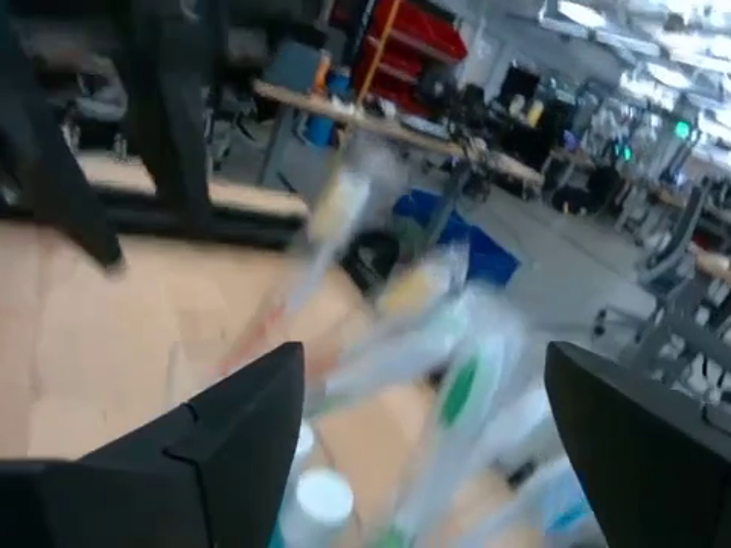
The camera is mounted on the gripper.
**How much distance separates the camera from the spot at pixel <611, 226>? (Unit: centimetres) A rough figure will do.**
About 483 cm

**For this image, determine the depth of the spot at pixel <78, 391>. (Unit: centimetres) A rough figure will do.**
About 30 cm

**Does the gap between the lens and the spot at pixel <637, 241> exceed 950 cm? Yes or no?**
No

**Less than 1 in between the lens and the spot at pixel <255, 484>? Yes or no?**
No

